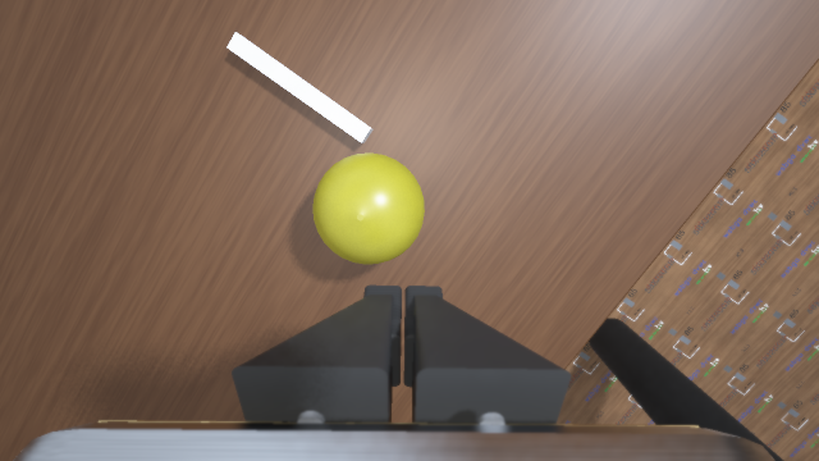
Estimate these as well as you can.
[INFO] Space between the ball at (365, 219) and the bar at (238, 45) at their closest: 1 cm
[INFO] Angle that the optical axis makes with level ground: 79 deg
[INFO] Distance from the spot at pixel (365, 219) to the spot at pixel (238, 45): 12 cm
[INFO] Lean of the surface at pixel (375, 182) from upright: 54 deg
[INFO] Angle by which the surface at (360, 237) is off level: 20 deg
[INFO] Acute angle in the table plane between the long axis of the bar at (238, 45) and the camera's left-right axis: 35 deg
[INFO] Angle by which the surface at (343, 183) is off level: 37 deg
